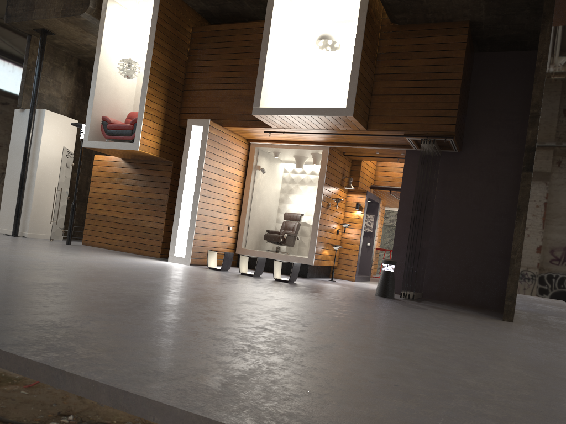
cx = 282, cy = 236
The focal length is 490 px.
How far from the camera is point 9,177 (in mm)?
12496

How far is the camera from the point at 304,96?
10755 millimetres

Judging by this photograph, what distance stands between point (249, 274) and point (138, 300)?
485cm

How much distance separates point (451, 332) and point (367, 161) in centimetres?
795

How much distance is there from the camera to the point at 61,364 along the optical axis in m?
2.40

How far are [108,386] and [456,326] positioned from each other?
4.92 m

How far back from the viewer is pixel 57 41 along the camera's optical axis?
1259 cm

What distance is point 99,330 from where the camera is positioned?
3.22 meters

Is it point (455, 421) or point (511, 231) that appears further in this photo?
point (511, 231)

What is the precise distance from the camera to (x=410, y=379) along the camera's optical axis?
121 inches

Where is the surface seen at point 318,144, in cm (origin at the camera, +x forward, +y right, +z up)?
(1091, 78, 204)

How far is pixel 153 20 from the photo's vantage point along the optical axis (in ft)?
33.4

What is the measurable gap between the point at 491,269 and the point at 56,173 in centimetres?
1060

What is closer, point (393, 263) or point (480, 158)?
point (393, 263)

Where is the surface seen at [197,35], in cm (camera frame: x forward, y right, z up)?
(1113, -194, 458)

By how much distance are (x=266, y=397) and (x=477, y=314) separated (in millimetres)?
6592

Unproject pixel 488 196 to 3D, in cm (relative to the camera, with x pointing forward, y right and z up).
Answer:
(963, 404, 78)

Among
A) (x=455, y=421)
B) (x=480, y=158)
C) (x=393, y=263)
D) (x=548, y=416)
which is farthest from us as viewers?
(x=480, y=158)

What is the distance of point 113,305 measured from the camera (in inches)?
168

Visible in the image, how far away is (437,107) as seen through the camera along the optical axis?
8.77 metres

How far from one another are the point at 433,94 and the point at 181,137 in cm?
565

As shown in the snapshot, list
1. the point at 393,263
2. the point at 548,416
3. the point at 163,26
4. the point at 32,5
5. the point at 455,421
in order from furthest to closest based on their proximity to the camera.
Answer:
the point at 32,5 > the point at 163,26 > the point at 393,263 > the point at 548,416 > the point at 455,421
